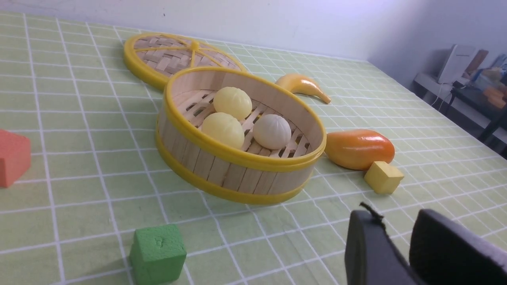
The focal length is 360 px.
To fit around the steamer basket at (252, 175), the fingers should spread 18.8 cm.
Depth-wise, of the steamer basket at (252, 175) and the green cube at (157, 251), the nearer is the green cube.
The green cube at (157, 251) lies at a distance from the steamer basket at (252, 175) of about 13.8 cm.
